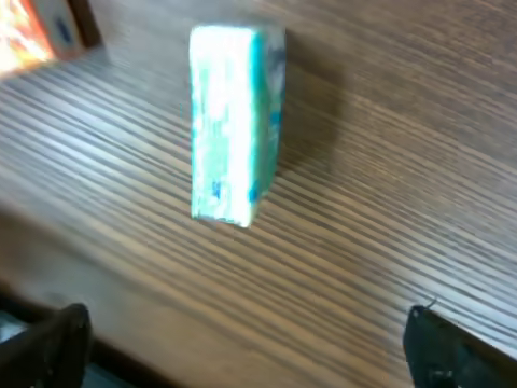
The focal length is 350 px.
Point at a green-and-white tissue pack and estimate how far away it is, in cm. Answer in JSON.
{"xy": [237, 52], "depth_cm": 11.3}
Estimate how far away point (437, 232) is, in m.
0.17
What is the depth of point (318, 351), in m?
0.23
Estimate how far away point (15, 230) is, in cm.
27.1
